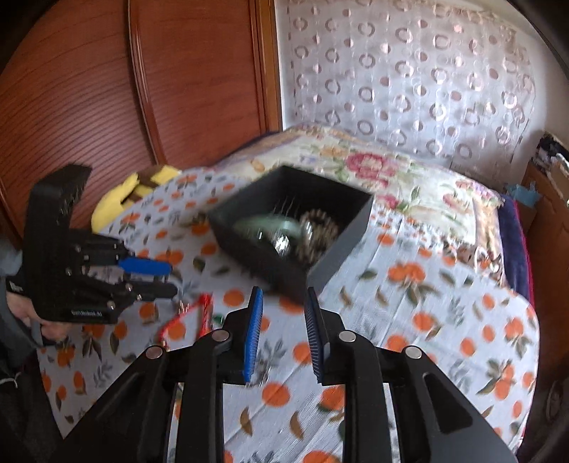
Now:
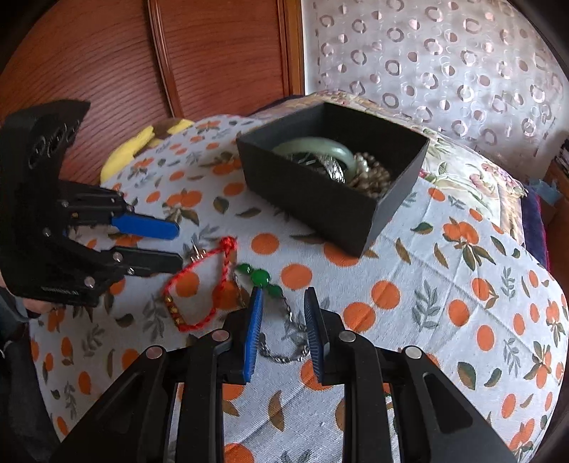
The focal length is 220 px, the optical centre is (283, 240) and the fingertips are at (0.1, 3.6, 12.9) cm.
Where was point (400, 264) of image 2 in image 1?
[342, 310]
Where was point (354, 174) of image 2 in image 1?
[300, 242]
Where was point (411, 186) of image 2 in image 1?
[360, 236]
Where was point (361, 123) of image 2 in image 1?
[314, 186]
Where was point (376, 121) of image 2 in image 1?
[327, 183]
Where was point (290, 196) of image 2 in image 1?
[250, 259]
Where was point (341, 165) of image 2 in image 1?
[288, 236]
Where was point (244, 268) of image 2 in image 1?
[218, 318]
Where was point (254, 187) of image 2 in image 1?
[224, 248]
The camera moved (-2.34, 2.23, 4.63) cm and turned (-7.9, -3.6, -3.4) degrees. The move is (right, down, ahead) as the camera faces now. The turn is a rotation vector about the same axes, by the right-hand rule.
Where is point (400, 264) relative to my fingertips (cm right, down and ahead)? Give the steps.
In image 1: (342, 310)
Lens distortion: too large to triangulate
Depth ≈ 14.4 cm
Right of the camera ≈ 8.6 cm
Down from the camera ≈ 1.8 cm
From the fingertips = (right, down, depth) − fingertips = (8.6, 1.8, 14.4) − (0.1, 3.6, 12.9) = (8.5, -1.8, 1.5) cm
Between the fingers? no
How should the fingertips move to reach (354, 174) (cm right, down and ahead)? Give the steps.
In image 1: (300, 242)
Lens distortion: too large to triangulate
Depth ≈ 14.6 cm
Right of the camera ≈ 5.1 cm
Down from the camera ≈ -4.7 cm
From the fingertips = (right, down, depth) − fingertips = (5.1, -4.7, 14.6) − (0.1, 3.6, 12.9) = (5.0, -8.3, 1.7) cm
Between the fingers? no
